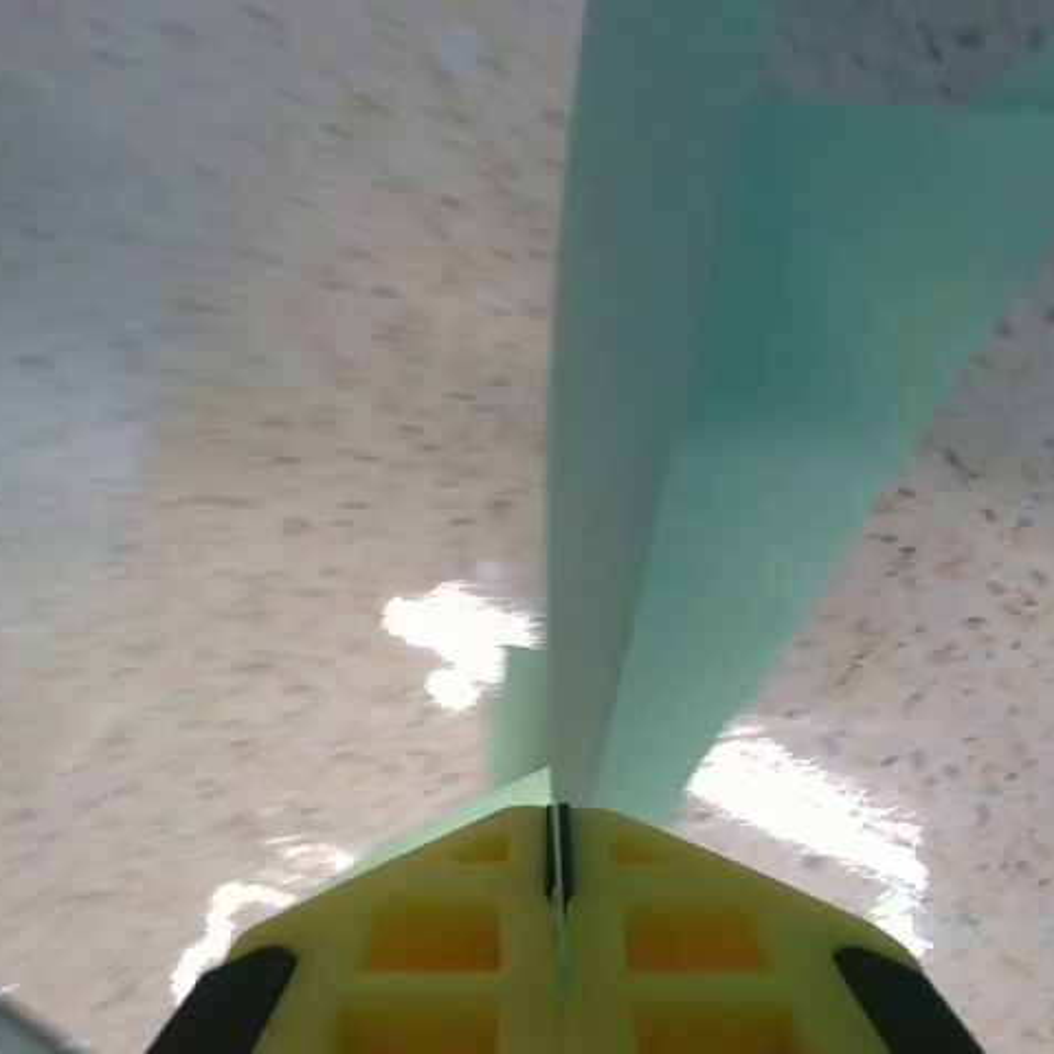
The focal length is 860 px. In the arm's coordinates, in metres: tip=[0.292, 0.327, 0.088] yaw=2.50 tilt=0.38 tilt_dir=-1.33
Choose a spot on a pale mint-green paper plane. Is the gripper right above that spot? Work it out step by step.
Pale mint-green paper plane: pixel (789, 273)
Where the gripper would land: (677, 632)
Error right in the picture ≈ 0.017 m
Error up in the picture ≈ 0.065 m
Picture right, in the arm's axes = (cos(yaw), sin(yaw)) = (cos(2.50), sin(2.50)) = (-0.801, 0.598)
Picture up, in the arm's axes = (-sin(yaw), cos(yaw)) = (-0.598, -0.801)
Move = error right · picture right + error up · picture up = 0.017 · (-0.801, 0.598) + 0.065 · (-0.598, -0.801) = (-0.052, -0.042) m
Goal = tip + move = (0.292, 0.327) + (-0.052, -0.042) = (0.240, 0.285) m
Distance to move = √((-0.052)² + (-0.042)²) = 0.067 m
Lined up (within 0.02 m)? 0.067 ≥ 0.02, so no
